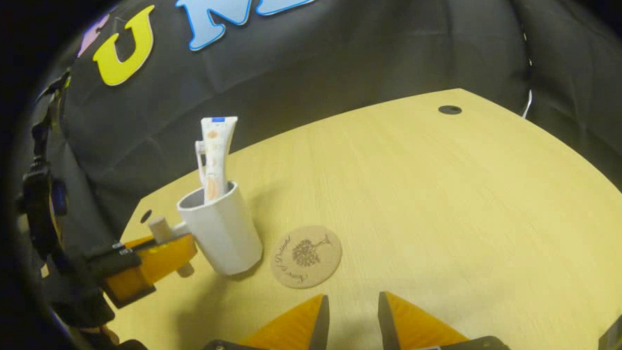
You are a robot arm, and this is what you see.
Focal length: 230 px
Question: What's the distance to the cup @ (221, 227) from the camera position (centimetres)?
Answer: Approximately 21.6 centimetres.

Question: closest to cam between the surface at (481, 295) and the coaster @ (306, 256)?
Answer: The surface at (481, 295) is nearer the lens.

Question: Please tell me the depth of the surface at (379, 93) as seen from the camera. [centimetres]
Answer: About 54.2 centimetres from the camera.

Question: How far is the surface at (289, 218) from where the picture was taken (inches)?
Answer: About 12.4 inches from the camera.

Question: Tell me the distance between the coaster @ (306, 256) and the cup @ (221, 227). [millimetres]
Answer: Close to 103 millimetres.

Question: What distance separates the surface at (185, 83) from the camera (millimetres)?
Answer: The camera is 491 millimetres from the surface at (185, 83).

